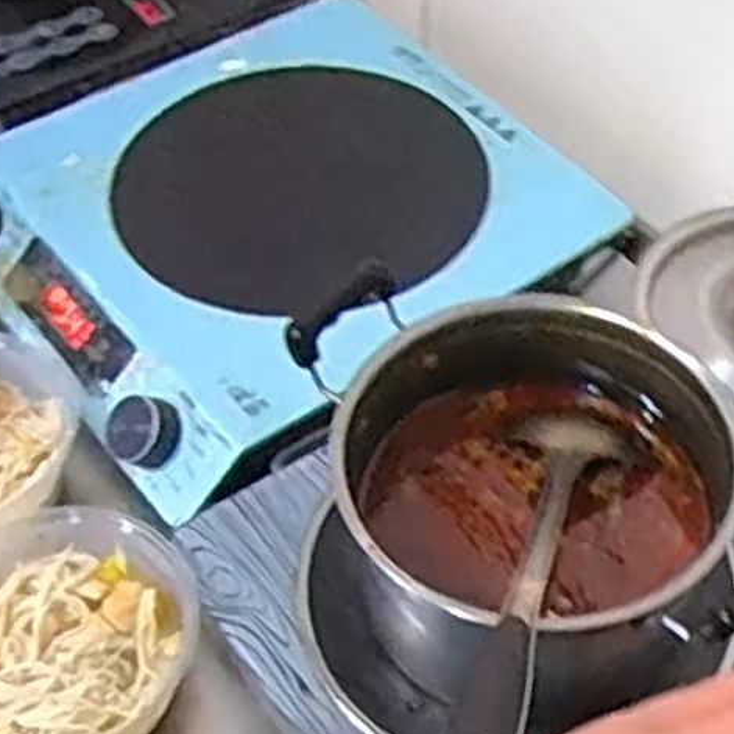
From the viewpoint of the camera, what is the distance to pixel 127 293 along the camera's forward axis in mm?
731

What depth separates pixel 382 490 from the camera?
0.574 meters

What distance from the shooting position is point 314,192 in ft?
2.720

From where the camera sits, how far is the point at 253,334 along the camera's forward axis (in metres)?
0.689

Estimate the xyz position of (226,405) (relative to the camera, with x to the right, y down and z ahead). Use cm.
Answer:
(-7.9, 2.3, 67.4)

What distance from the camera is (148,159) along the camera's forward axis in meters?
0.813

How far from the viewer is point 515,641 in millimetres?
436

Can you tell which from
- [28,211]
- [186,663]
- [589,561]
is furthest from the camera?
[28,211]

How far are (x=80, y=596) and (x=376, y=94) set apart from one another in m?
0.426

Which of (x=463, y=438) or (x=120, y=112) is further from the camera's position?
(x=120, y=112)

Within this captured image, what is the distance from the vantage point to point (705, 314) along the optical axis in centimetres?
69.1

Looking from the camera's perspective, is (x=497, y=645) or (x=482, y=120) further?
(x=482, y=120)

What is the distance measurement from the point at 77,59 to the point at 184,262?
0.201 metres

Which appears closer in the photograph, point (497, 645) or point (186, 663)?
point (497, 645)

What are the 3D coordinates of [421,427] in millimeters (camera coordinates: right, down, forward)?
(28, 31, 584)

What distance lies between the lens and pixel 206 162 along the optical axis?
82.1 centimetres

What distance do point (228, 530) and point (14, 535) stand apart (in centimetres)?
11.0

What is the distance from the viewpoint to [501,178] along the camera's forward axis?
0.769 m

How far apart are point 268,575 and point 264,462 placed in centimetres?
8.0

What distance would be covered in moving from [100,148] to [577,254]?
324mm

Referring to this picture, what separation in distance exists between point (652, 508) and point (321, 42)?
0.475 metres

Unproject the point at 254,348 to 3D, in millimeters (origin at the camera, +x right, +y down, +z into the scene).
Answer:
(-63, -10, 683)

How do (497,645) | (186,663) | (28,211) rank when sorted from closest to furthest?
(497,645) < (186,663) < (28,211)
